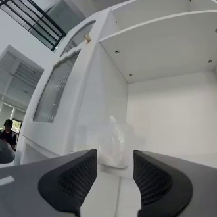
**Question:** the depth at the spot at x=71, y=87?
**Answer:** 21.7 cm.

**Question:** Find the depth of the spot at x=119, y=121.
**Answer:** 34.7 cm.

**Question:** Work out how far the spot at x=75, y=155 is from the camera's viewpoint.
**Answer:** 9.1 cm.

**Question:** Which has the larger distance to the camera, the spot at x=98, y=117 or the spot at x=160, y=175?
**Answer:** The spot at x=98, y=117.

